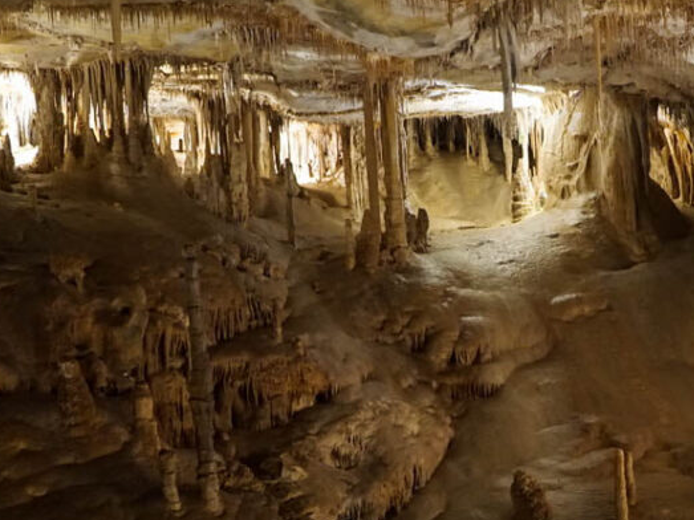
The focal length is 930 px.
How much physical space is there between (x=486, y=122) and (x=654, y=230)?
8.36 m

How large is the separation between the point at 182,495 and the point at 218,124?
10341mm

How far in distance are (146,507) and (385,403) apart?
13.6ft

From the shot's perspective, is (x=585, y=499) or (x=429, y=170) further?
(x=429, y=170)

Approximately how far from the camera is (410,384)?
1313 cm

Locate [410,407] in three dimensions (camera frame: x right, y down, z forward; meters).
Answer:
(0.86, 1.99, 12.38)

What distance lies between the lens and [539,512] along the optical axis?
10460 millimetres

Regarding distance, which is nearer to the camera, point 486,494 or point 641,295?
point 486,494

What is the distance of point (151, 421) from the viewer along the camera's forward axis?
954cm

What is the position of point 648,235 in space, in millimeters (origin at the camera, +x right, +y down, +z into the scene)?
(5511, -464, 16554)

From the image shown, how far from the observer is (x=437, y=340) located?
13.8m

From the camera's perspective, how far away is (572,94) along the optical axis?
18645mm

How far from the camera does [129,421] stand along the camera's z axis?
9830 mm

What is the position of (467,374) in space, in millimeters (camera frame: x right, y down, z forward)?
(1780, 1693, 13527)

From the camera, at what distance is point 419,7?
430 inches

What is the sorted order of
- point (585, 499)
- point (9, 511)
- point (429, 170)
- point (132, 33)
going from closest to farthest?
point (9, 511) < point (585, 499) < point (132, 33) < point (429, 170)

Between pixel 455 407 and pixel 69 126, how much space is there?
828cm

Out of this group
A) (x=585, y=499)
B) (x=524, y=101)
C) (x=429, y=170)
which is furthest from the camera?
(x=429, y=170)

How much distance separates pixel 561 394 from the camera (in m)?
13.5

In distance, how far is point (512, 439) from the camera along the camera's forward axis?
12499 millimetres

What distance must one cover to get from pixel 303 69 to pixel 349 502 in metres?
7.57

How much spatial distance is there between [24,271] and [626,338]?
349 inches

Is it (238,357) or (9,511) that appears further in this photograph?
(238,357)
